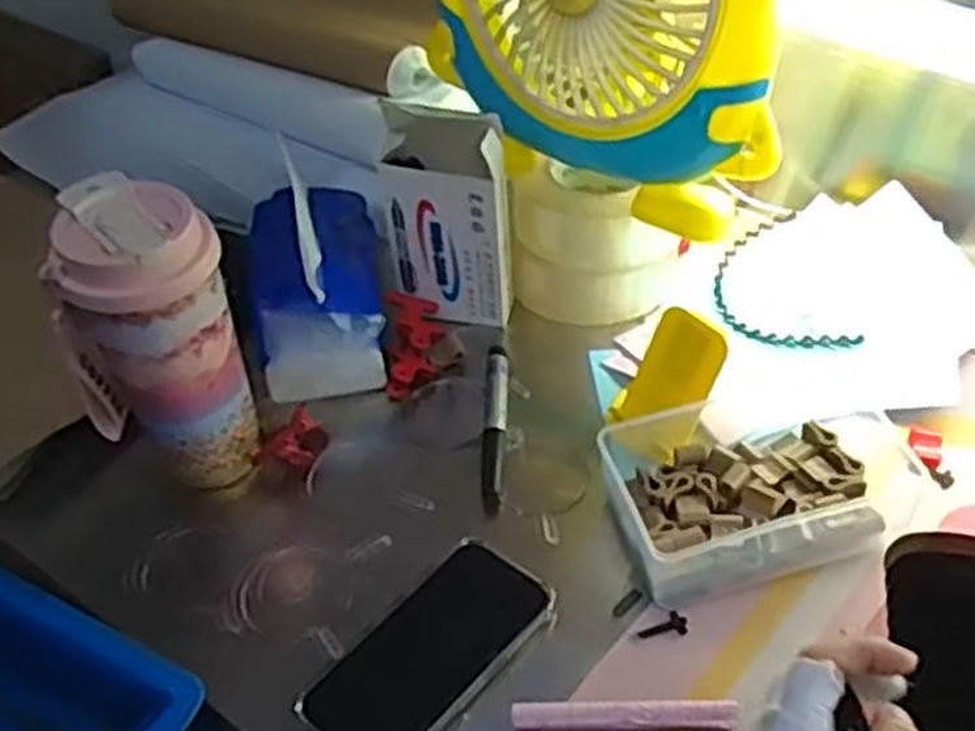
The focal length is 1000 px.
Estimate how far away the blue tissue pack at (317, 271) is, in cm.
71.3
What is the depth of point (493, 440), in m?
0.688
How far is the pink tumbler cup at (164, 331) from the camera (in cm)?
60.9
